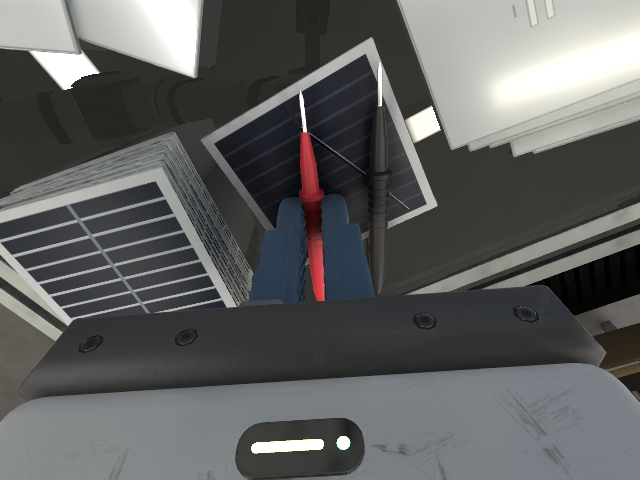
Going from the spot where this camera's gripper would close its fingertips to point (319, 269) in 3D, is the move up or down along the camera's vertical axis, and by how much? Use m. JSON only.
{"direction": "down", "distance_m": 0.027}

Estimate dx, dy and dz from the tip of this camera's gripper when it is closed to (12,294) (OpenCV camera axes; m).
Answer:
(-0.171, 0.043, 0.028)

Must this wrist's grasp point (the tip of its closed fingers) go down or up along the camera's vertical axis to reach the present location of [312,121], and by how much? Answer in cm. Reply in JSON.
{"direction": "up", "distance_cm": 3.7}

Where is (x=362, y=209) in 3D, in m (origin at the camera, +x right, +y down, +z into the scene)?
(0.021, -0.015, 0.164)

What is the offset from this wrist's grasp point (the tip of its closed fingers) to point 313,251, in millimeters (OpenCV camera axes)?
(0, 18, 2)

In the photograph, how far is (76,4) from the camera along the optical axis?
113 mm

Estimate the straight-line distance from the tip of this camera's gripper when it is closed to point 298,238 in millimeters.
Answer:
39

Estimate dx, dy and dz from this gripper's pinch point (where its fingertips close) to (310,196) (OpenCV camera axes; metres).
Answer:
(-0.001, -0.007, -0.016)

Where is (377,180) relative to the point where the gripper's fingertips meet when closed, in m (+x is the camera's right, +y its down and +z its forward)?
(0.027, -0.013, -0.019)

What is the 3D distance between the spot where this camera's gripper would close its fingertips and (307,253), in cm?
2.4

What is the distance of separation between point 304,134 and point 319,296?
0.09 metres

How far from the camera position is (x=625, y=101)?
0.415ft

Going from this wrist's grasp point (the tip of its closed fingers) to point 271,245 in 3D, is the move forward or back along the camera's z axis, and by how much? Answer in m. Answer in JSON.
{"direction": "back", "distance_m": 0.040}

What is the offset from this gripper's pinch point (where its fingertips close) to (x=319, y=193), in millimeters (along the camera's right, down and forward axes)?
(3, -8, -14)

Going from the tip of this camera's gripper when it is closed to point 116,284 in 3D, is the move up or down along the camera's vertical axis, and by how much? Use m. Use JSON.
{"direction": "down", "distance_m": 0.031}

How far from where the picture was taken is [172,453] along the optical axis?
2.02 inches

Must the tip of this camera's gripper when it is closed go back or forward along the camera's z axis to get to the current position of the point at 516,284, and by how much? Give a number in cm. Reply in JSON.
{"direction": "forward", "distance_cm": 2.9}

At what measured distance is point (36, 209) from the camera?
0.12m
